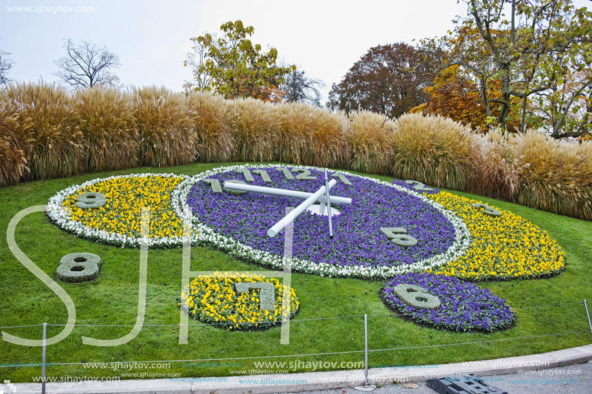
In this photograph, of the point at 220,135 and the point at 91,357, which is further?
the point at 220,135

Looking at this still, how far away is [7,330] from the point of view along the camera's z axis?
4.05 meters

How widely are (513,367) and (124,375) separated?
3982 mm

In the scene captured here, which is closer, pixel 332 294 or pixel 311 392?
pixel 311 392

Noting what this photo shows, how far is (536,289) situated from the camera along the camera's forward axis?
20.9ft

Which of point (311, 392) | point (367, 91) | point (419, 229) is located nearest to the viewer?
point (311, 392)

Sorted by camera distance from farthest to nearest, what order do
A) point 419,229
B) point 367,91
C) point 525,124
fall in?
point 367,91 > point 525,124 > point 419,229

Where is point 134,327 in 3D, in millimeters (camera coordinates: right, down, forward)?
(-1686, 1362, 4305)

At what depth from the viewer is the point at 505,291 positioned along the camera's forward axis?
6.14 m

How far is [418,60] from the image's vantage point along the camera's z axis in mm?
32094

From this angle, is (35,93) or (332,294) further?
(35,93)

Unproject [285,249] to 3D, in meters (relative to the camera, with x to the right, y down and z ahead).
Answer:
(-0.17, 0.81, 6.38)

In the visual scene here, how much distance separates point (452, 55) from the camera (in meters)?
16.5

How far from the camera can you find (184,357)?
4.00m

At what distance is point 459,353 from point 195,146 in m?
7.29

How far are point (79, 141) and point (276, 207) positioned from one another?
411 cm

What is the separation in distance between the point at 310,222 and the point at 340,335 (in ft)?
9.49

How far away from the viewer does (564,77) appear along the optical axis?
16125 millimetres

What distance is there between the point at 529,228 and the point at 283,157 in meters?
5.84

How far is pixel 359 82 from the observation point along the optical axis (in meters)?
33.9

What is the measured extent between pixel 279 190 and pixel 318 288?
2.32 meters

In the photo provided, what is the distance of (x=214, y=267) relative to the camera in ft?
18.6

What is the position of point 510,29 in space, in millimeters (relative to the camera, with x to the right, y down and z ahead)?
(9101, -7128, 17500)
